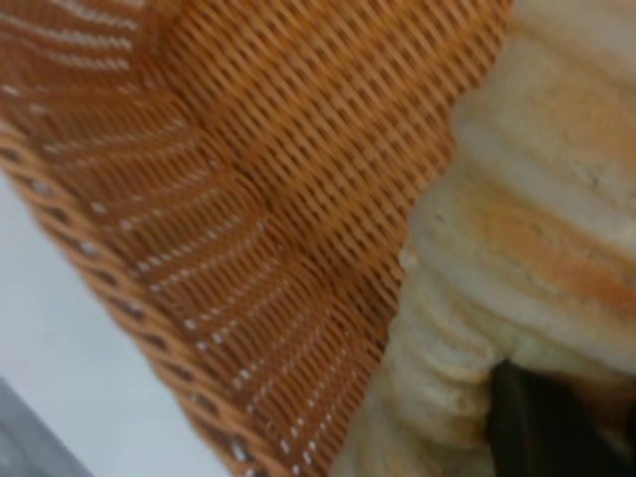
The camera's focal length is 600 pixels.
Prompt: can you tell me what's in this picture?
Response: a close-up of a brown woven basket on a pale surface, with a blurry, ridged cream and orange-brown thing on the right and something dark at the bottom right.

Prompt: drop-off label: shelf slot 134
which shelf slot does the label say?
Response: slot 134

Prompt: what depth is the weave @ (248, 178) at
In mm, please. Reply in plain English.
Response: Its depth is about 268 millimeters.

Prompt: Pick the farther one: the surface at (105, 256) or the surface at (135, 363). Reply in plain English.
Response: The surface at (135, 363) is further.

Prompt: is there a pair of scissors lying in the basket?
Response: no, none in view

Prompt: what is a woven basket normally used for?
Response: it's used for holding or carrying things like food or household items.

